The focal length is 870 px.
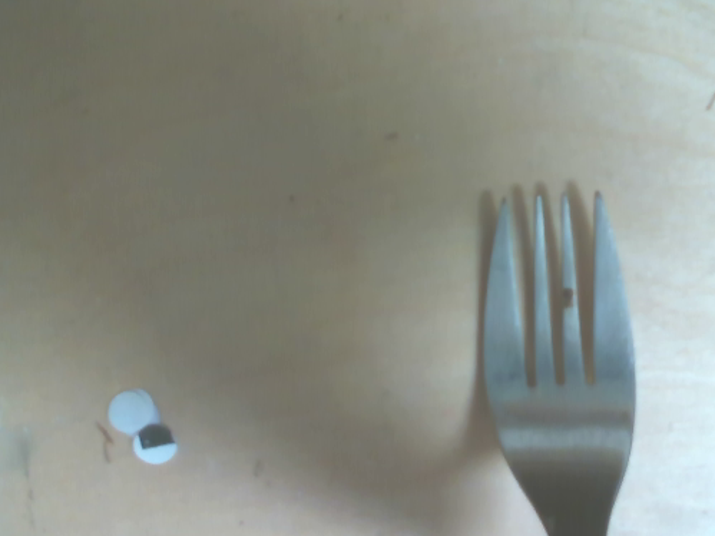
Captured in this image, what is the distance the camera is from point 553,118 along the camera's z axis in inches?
6.29

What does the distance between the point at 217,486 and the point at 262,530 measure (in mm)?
12

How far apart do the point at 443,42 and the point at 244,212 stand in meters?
0.049

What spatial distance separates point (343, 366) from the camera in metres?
0.167

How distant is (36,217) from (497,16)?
9.3 cm

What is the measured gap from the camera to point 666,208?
162 mm

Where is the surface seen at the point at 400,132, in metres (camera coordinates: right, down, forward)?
(0.008, -0.025, 0.161)

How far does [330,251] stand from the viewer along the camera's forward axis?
6.48 inches

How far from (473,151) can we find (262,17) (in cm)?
4.6

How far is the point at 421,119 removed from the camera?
6.32 inches

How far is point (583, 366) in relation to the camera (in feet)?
0.526

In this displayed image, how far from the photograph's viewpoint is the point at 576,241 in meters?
0.163

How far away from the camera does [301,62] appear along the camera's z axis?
0.160 metres

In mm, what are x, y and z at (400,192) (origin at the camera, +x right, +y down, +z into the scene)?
(8, -14, 163)

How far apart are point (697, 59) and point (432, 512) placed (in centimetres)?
9.9

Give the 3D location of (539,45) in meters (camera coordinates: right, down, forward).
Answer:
(0.033, -0.041, 0.158)

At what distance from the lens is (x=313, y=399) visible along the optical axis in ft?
0.553
